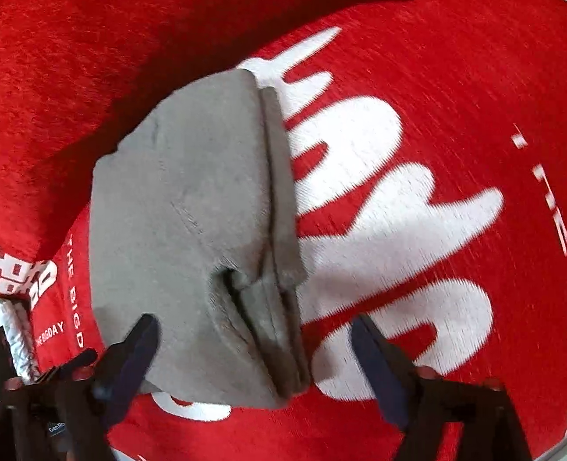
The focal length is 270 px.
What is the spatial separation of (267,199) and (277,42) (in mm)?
176

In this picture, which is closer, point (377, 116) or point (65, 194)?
point (377, 116)

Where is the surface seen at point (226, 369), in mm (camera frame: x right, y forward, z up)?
(-34, 150, -87)

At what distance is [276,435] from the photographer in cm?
17.4

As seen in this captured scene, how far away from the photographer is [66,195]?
0.314 metres

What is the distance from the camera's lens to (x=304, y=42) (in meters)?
0.205

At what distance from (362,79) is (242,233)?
0.148 m

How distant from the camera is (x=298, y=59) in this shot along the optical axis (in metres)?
0.206

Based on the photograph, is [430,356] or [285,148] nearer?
[430,356]

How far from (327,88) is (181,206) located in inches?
5.71

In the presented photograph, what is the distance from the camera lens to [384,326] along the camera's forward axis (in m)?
0.152

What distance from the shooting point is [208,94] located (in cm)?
19.0

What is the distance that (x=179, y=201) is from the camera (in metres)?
0.186

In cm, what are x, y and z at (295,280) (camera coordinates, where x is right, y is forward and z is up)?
(0.8, 16.9, -3.2)

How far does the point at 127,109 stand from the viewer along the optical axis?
0.230 meters

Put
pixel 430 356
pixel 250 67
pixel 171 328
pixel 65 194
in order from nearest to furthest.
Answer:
1. pixel 430 356
2. pixel 171 328
3. pixel 250 67
4. pixel 65 194

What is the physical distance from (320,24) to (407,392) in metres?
0.280

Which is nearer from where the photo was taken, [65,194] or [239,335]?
[239,335]

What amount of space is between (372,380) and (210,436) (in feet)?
0.694

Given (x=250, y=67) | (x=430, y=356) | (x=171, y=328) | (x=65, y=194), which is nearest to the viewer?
(x=430, y=356)

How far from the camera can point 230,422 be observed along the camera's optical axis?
193mm

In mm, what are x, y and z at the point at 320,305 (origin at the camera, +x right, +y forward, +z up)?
(25, 173, -49)

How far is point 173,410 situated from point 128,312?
0.125 m
